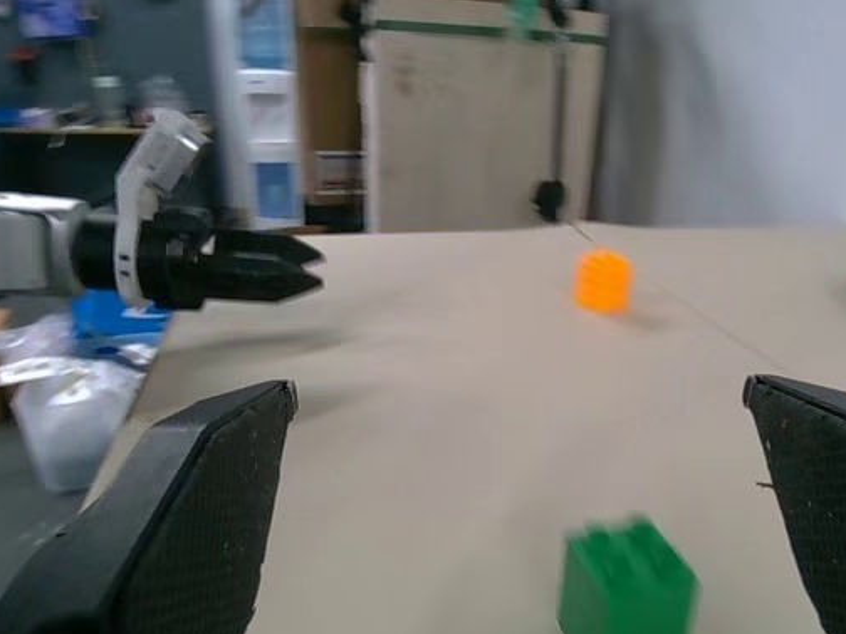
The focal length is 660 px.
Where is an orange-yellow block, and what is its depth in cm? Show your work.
Location: (601, 279)
Endpoints: (602, 313), (605, 250)
Span in pixels = sqrt((605 - 602)^2 + (313 - 250)^2) = 63 px
True span ≈ 5.1 cm
Distance = focal length * true span / span in pixels = 660 * 5.1 / 63 = 53.4 cm
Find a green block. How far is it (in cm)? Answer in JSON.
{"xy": [630, 601], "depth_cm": 20.2}
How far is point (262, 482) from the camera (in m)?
0.090
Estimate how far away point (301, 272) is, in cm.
40.0
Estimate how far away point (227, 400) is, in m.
0.089
